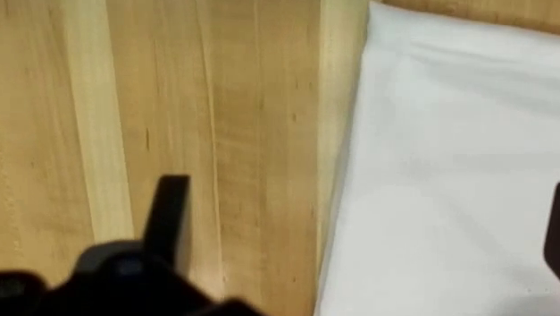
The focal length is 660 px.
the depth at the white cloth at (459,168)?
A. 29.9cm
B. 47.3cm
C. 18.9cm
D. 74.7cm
A. 29.9cm
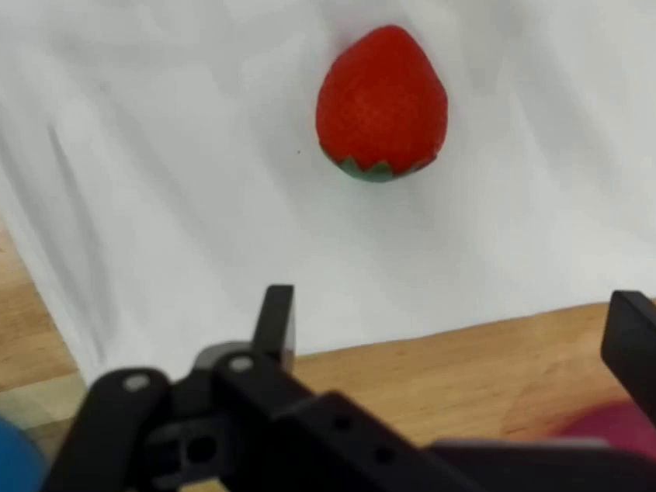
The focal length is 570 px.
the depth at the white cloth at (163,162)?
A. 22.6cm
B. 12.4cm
A. 22.6cm
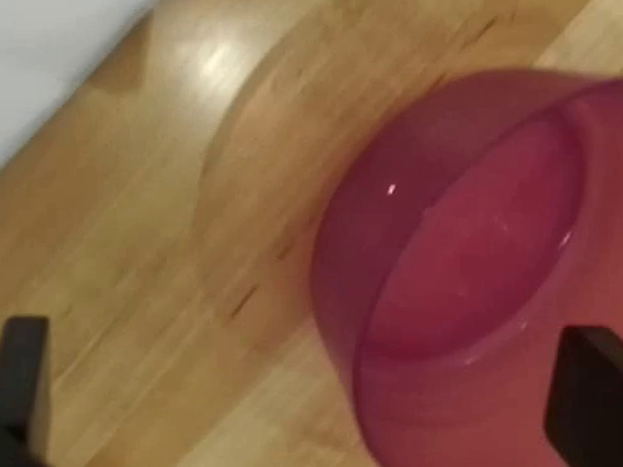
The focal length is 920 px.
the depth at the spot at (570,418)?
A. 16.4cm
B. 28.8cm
A. 16.4cm
